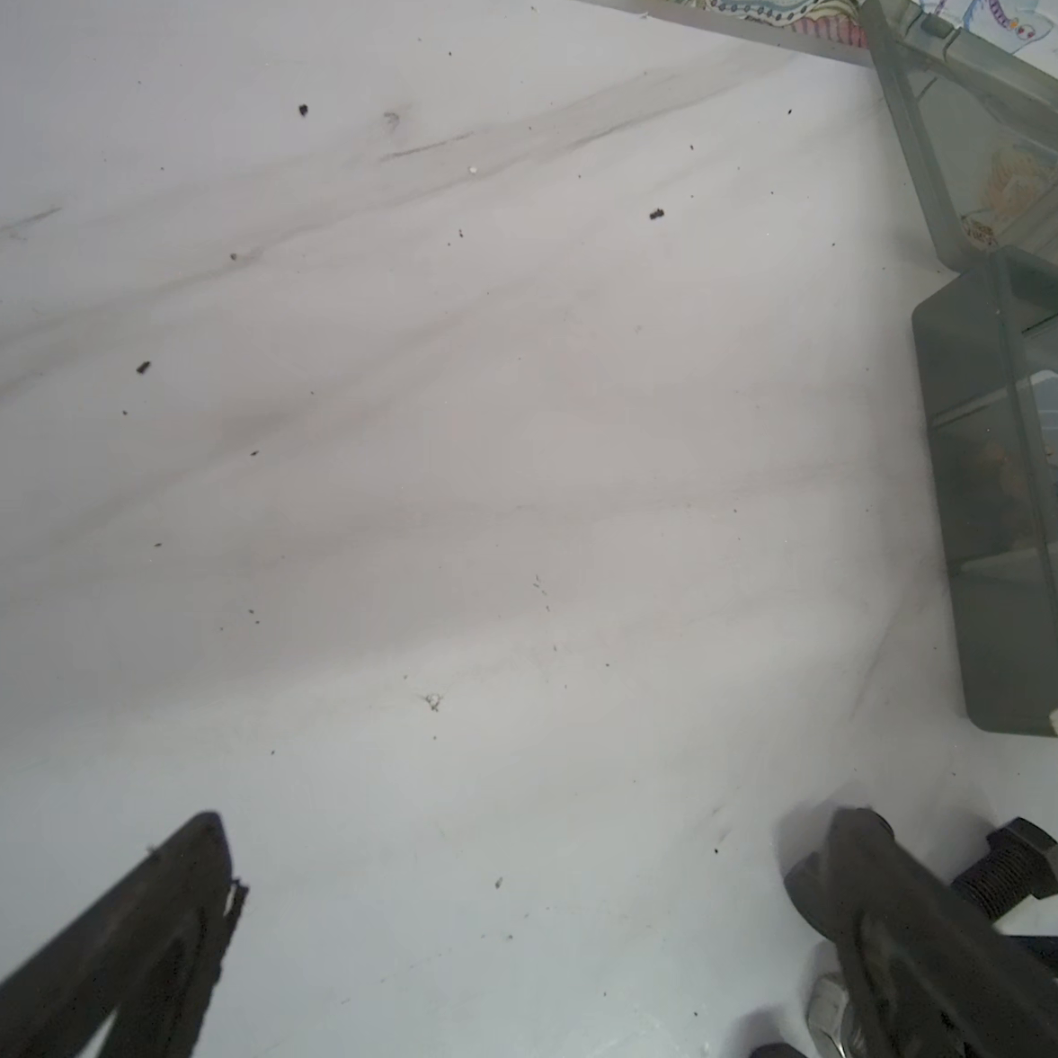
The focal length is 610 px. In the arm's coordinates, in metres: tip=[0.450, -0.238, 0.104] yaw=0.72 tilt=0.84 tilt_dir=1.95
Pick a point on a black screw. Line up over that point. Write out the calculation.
Black screw: pixel (1026, 868)
Where the gripper would land: (422, 785)
Offset right in the image ≈ 0.220 m
Offset up in the image ≈ -0.034 m
Image right, in the arm's axes = (cos(yaw), sin(yaw)) = (cos(0.72), sin(0.72)) = (0.752, 0.659)
Image up, in the arm's axes = (-sin(yaw), cos(yaw)) = (-0.659, 0.752)
Move = offset right × image right + offset up × image up = 0.220 × (0.752, 0.659) + (-0.034) × (-0.659, 0.752) = (0.188, 0.119) m
Target = tip + move = (0.450, -0.238) + (0.188, 0.119) = (0.638, -0.119) m
Length of the move = √(0.188² + 0.119²) = 0.222 m
Lined up before the move (within 0.02 m)? 0.222 ≥ 0.02, so no
